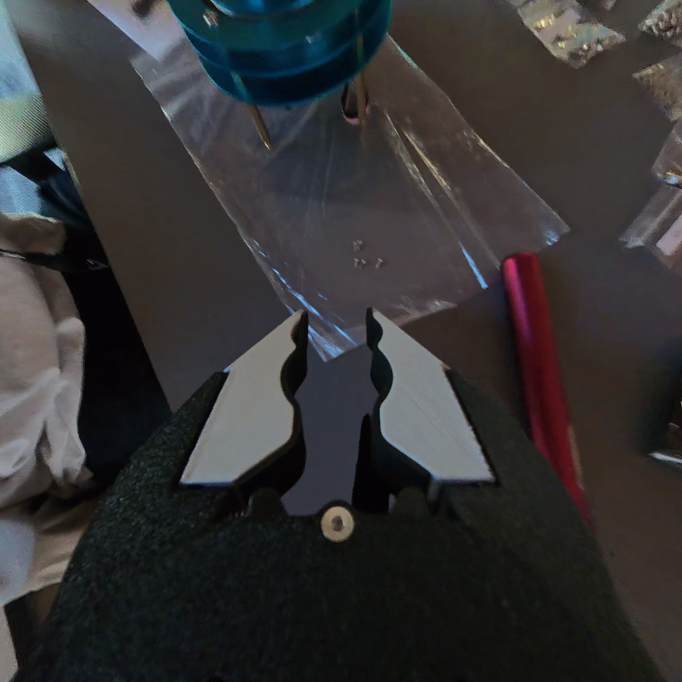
Estimate the distance between the camera and the red metal rod at (531, 350). [centimetres]
15.6cm.

Range to the point at (9, 610)? [centimetres]
91.6cm.

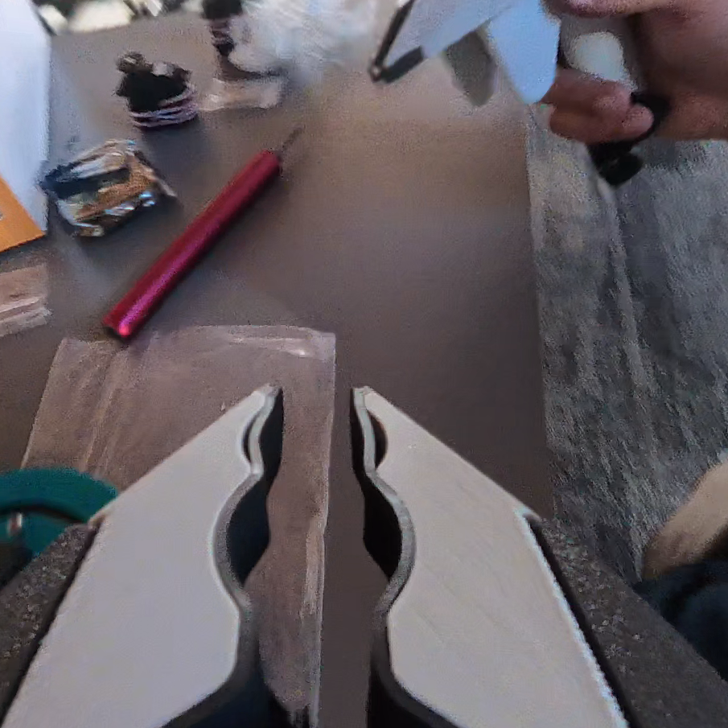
Estimate the distance between the camera and the red metal tube at (193, 242). [centimetres]
40.9cm.

Range to the point at (258, 544)? [centimetres]
10.1cm.

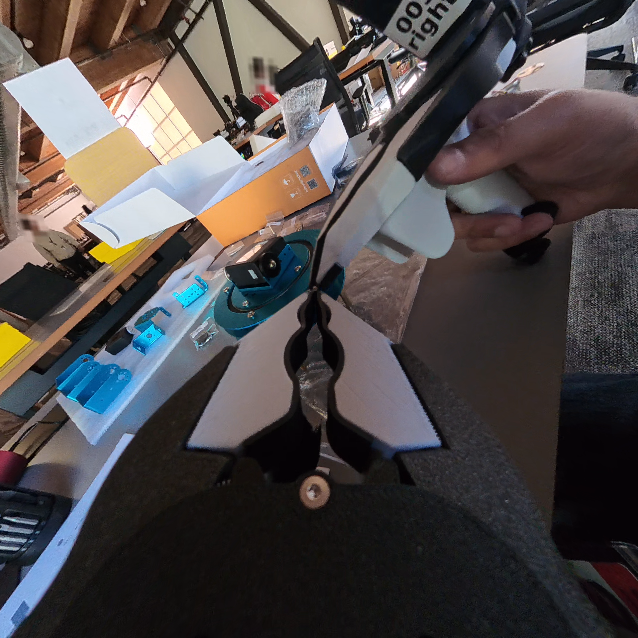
Estimate the distance between the camera and the small parts bag at (204, 333). [centimetres]
38.2cm.

Range to the white foam tray at (114, 407)? [centimetres]
36.7cm.

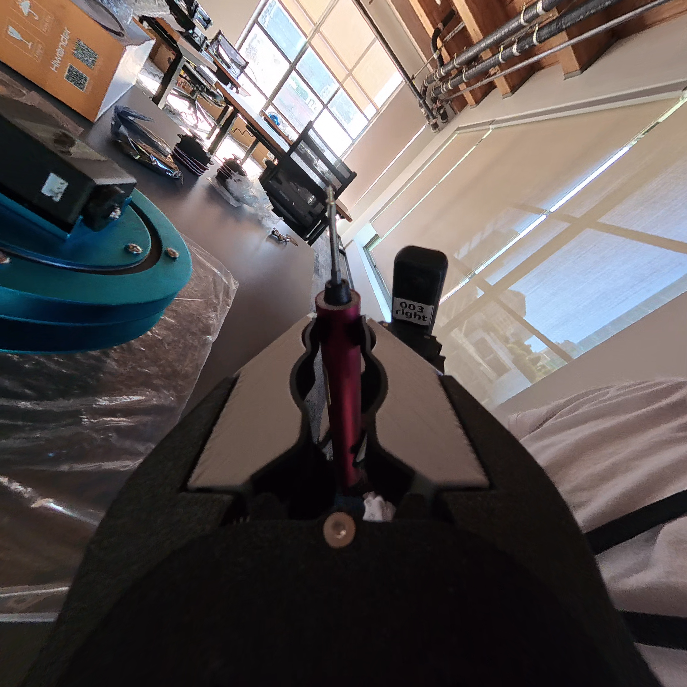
Estimate the distance between the camera and the screwdriver at (340, 390). [centimetres]
14.9cm.

Range to the blue robot chassis at (93, 282)? [centimetres]
10.6cm.

